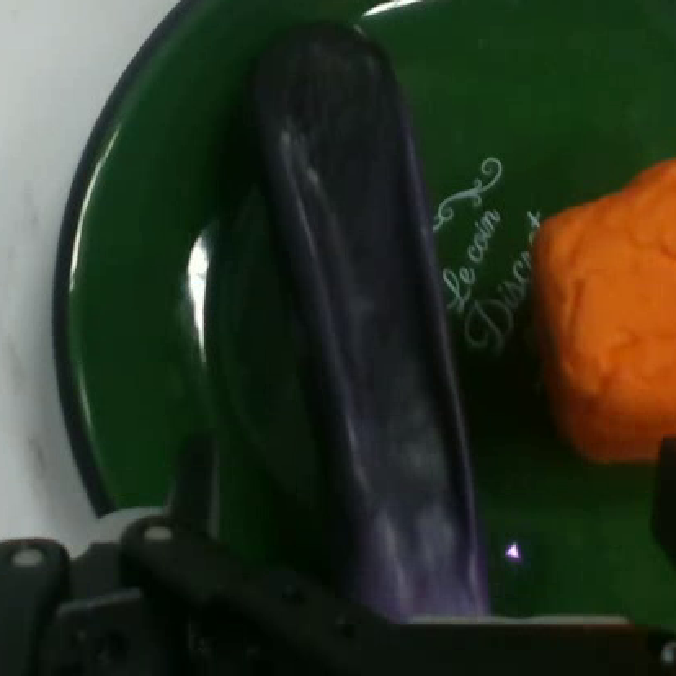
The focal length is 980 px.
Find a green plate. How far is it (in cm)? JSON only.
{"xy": [575, 38], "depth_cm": 26.5}
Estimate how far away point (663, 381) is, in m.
0.206
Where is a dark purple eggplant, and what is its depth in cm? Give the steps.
Location: (343, 186)
Endpoints: (303, 338), (444, 311)
Size in the image = sqrt((444 - 303)^2 + (338 - 311)^2) = 144 px
Actual size: about 3.3 cm
Distance from the camera = focal length * actual size / size in the image = 980 * 3.3 / 144 = 22.5 cm
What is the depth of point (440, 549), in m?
0.210
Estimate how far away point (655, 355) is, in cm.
20.8
